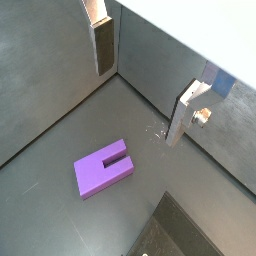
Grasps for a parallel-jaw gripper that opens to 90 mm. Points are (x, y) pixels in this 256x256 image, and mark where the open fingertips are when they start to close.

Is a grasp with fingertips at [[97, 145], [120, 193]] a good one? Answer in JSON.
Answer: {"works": true}

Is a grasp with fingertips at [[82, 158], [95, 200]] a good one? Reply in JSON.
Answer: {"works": true}

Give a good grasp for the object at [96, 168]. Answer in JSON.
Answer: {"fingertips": [[103, 199], [105, 144]]}

